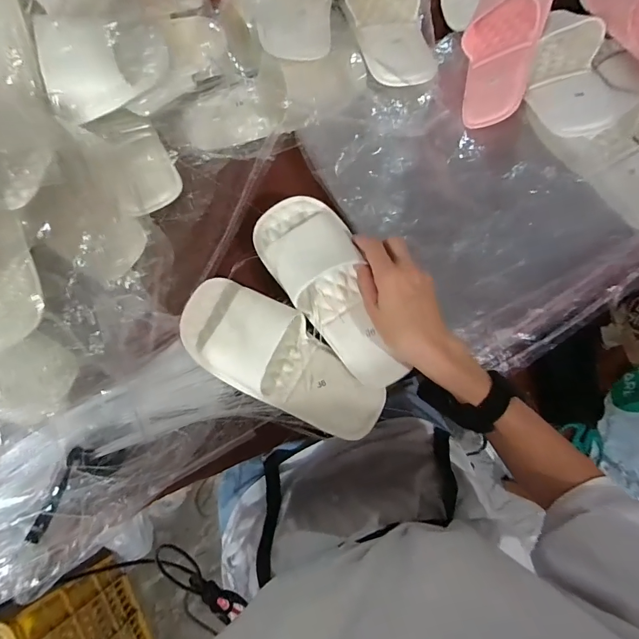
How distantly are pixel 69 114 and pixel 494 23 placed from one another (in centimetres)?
53.2

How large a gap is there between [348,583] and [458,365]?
20.0cm

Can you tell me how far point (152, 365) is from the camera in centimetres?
41.4

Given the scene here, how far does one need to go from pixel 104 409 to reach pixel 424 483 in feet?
1.250

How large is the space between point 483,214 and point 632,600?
386 millimetres

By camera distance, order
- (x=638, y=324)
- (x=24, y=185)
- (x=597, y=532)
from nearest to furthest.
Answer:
(x=597, y=532)
(x=24, y=185)
(x=638, y=324)

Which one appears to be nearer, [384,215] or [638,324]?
[384,215]

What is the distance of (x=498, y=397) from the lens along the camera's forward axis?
14.59 inches

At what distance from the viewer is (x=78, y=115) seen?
1.358ft

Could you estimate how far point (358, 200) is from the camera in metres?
0.484

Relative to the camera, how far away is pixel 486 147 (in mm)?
496

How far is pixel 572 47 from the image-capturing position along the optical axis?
507 mm

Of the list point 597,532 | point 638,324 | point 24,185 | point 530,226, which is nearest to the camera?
point 597,532

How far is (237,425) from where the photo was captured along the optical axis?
0.420 meters

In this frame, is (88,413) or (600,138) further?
(600,138)

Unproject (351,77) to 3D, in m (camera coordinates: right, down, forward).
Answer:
(0.042, -0.313, 0.508)

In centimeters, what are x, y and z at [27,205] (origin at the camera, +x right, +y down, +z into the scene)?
(-29.1, -11.4, 39.1)

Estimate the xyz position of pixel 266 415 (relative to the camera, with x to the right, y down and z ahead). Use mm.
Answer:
(-57, 105, 427)

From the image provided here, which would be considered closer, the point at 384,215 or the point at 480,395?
the point at 480,395

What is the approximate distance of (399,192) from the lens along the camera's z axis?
1.611ft

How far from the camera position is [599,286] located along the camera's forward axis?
0.440 meters

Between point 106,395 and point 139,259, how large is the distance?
165 mm

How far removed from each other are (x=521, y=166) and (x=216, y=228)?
388 millimetres
